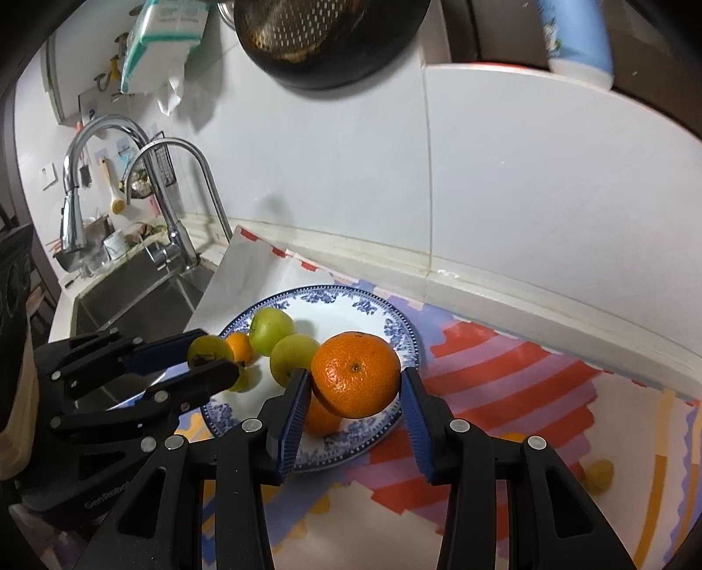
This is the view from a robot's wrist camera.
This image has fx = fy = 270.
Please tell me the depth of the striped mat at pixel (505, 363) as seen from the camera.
22.5cm.
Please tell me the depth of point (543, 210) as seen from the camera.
17.0cm.
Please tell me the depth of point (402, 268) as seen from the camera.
29.1cm.
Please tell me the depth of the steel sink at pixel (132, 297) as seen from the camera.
47.5cm.
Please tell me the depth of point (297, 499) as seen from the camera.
15.8cm.
